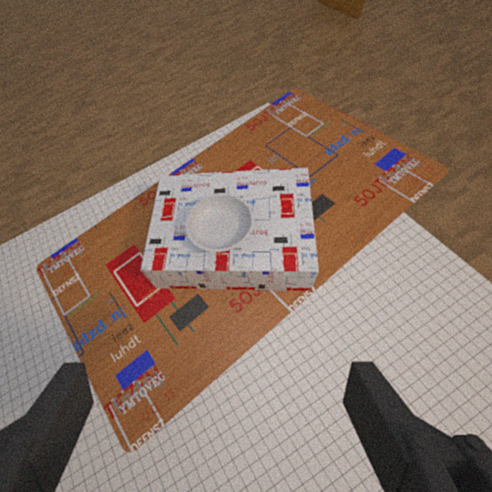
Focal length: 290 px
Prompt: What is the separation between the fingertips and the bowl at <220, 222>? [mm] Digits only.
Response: 240

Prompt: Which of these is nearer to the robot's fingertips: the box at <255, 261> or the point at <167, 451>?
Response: box

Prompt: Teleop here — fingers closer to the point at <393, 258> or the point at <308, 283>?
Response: point at <308, 283>

